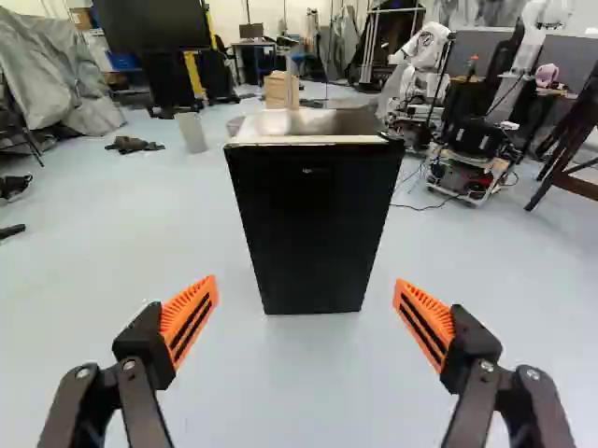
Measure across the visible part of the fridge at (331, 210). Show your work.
Real size ≈ 45.4 cm
Edges: (240, 214), (388, 208)
Size in pixels = √((388 - 240)² + (214 - 208)²) = 148 px
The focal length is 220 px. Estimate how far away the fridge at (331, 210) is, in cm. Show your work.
Distance = focal length · real size / size in pixels = 220 · 45.4 / 148 = 67.5 cm
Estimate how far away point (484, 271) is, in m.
1.26
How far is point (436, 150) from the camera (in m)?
1.74
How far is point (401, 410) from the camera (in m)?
0.77
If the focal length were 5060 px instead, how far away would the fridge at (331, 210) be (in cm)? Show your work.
Distance = focal length · real size / size in pixels = 5060 · 45.4 / 148 = 1552.2 cm
